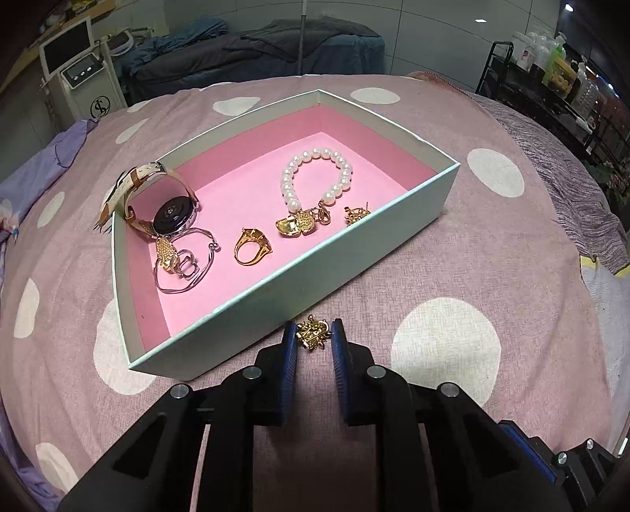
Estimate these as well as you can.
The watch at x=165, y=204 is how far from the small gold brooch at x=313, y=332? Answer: 161 mm
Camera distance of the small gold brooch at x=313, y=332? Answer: 122 mm
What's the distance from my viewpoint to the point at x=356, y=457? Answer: 88 mm
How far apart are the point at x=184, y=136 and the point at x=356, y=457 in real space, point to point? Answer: 344 mm
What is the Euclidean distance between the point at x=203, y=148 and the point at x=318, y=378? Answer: 184 mm
